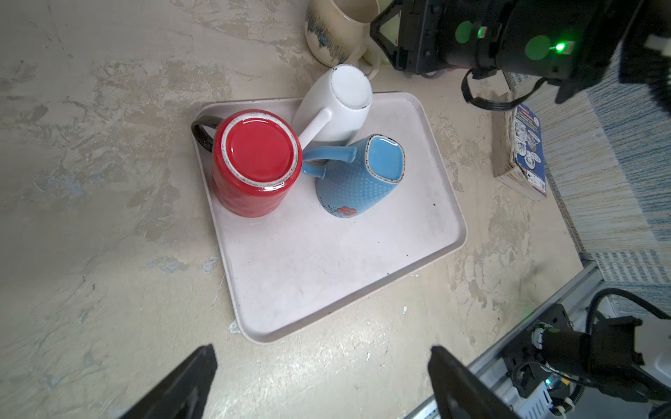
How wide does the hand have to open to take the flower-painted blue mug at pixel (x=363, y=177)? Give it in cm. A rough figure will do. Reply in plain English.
The flower-painted blue mug at pixel (x=363, y=177) is approximately 8 cm in width.
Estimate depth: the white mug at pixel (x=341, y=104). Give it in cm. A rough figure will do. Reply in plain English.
The white mug at pixel (x=341, y=104) appears at a camera distance of 24 cm.
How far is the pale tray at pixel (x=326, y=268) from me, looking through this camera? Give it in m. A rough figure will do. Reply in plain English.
Measured from the camera, the pale tray at pixel (x=326, y=268) is 0.30 m away.
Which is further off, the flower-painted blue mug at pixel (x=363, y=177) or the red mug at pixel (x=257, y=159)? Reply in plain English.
Of the flower-painted blue mug at pixel (x=363, y=177) and the red mug at pixel (x=257, y=159), the more distant from the viewpoint is the flower-painted blue mug.
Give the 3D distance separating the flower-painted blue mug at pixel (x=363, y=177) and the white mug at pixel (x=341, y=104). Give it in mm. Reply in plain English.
From the flower-painted blue mug at pixel (x=363, y=177) to the white mug at pixel (x=341, y=104) it is 72 mm.
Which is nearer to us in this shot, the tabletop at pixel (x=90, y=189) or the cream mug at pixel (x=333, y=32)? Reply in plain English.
Weighing the tabletop at pixel (x=90, y=189) against the cream mug at pixel (x=333, y=32) for camera distance, the nearer is the tabletop.
